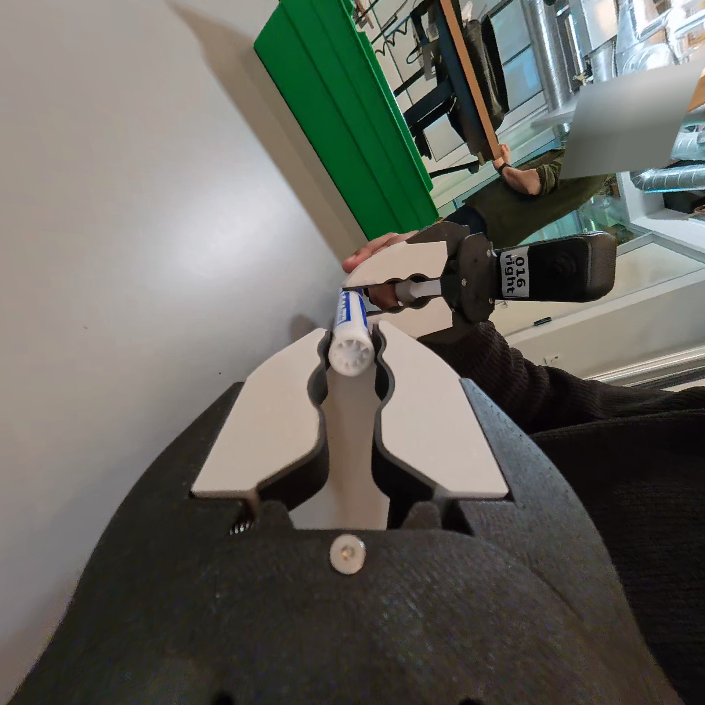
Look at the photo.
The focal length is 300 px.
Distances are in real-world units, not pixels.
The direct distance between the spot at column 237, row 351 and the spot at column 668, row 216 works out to 196.2 inches.
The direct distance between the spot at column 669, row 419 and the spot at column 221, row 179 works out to 18.5 inches.
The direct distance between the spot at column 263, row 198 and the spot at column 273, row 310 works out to 4.2 inches.
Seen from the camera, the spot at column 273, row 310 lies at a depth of 8.0 inches.
